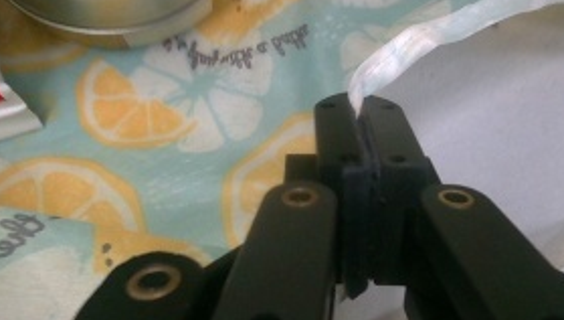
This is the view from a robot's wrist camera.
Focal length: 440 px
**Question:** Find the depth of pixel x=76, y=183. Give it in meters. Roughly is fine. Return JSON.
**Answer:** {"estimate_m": 0.12}

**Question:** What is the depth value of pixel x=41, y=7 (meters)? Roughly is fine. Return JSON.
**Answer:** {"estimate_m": 0.12}

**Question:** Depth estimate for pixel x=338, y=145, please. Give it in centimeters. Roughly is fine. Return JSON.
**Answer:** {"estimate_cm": 9}

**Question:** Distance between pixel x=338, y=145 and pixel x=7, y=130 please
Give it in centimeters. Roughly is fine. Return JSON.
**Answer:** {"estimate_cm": 9}

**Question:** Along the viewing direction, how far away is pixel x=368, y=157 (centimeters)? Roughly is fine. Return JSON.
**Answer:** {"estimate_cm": 8}

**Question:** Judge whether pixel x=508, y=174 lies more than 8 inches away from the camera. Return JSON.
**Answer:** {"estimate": false}

